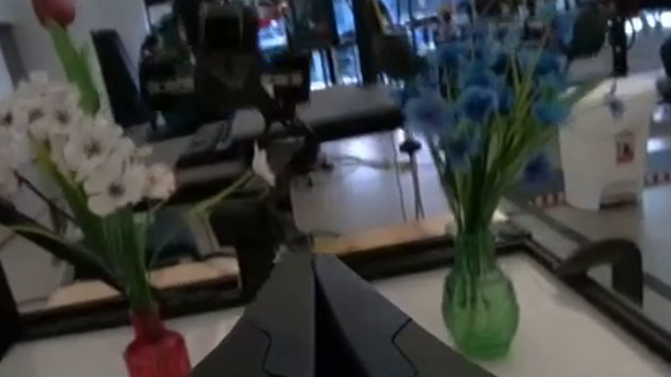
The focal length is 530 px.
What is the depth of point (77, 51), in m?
0.449
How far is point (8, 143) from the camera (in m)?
0.405
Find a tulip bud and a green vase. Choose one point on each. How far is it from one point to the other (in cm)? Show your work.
Tulip bud: at (52, 2), depth ≈ 45.3 cm
Green vase: at (478, 304), depth ≈ 50.7 cm
Difference across the image ≈ 47.6 cm
Depth difference = 50.7 − 45.3 = 5.4 cm
Straight-line distance = √(difference across the image² + depth difference²) = √(47.6² + 5.4²) = 47.9 cm
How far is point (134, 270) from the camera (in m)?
0.464
